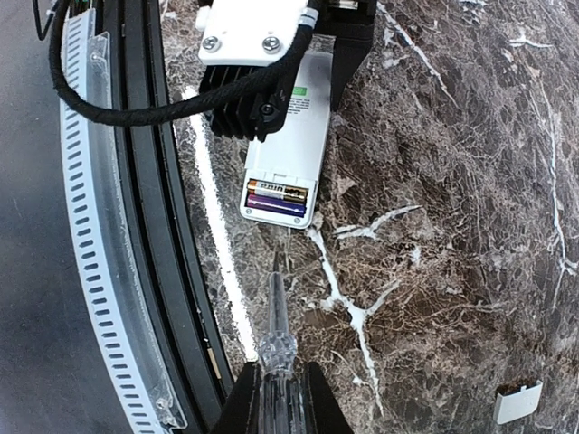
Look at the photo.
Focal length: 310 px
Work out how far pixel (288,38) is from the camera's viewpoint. About 0.104 m.
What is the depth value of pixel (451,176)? About 0.226 m.
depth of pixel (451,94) About 0.227 m.
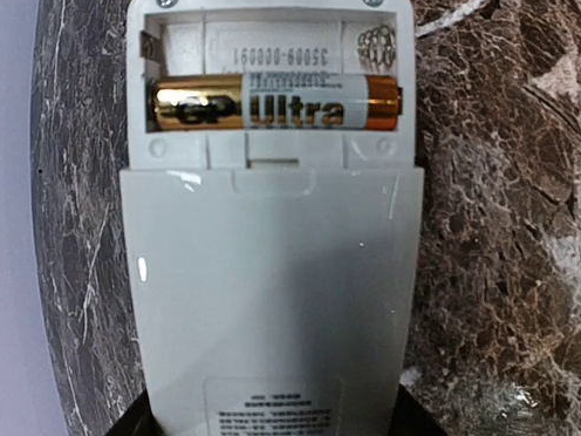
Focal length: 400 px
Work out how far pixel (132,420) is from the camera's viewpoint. About 0.077 m.
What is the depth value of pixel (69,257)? About 0.365 m.
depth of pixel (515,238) About 0.113 m.
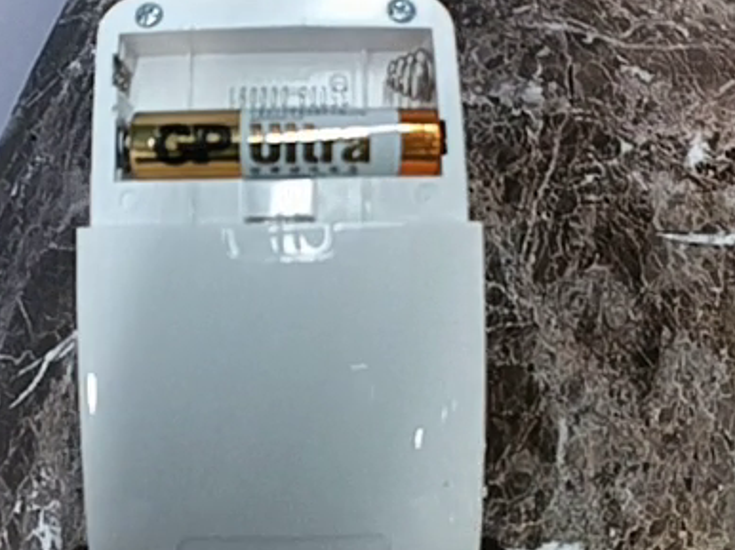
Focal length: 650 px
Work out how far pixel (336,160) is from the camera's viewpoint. About 0.086 m.
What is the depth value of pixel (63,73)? About 0.488 m.
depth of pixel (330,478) About 0.082 m.
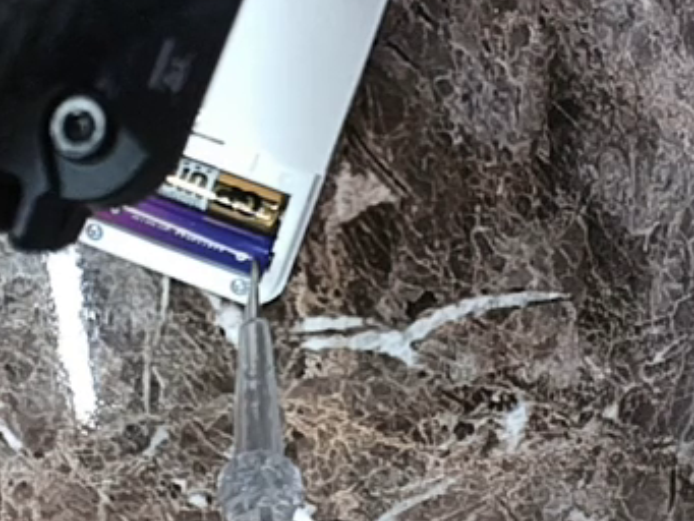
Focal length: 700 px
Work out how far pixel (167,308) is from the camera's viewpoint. About 0.173 m.
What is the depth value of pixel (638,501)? About 0.205 m.
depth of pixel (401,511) About 0.195 m.
